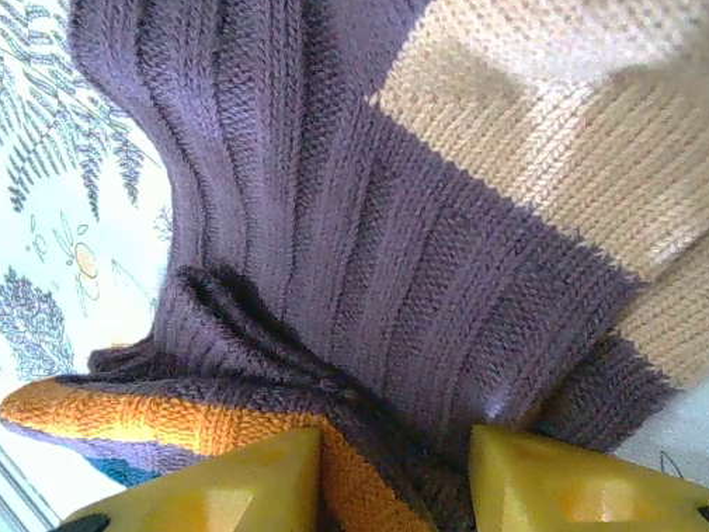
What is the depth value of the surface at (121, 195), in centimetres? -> Roughly 13.8 centimetres from the viewpoint.
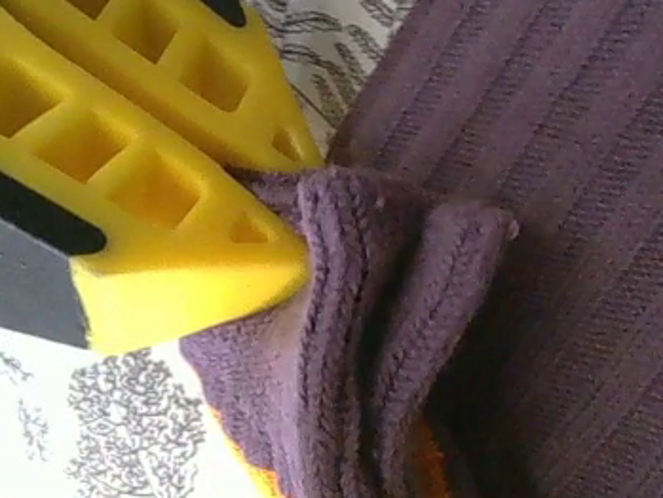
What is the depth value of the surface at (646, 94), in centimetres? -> Roughly 10.8 centimetres from the viewpoint.
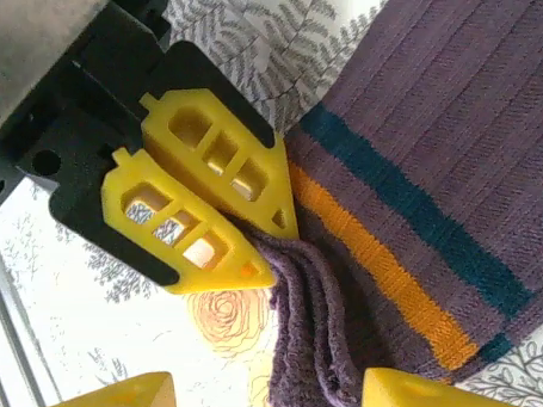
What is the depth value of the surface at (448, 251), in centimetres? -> Roughly 13.3 centimetres from the viewpoint.
